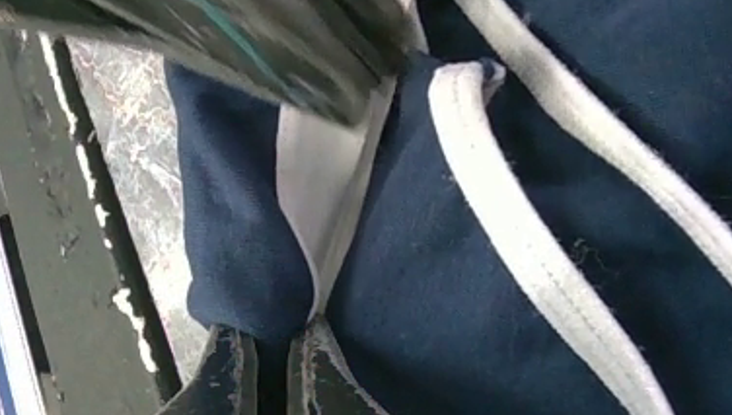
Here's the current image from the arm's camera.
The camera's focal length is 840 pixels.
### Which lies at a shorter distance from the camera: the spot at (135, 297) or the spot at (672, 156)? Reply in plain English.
Between the spot at (135, 297) and the spot at (672, 156), the lens is nearest to the spot at (672, 156).

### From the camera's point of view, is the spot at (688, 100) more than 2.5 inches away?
yes

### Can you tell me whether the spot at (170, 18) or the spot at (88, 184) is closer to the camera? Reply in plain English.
Of the spot at (170, 18) and the spot at (88, 184), the shallower in depth is the spot at (170, 18).

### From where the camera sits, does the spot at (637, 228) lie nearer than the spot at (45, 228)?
yes

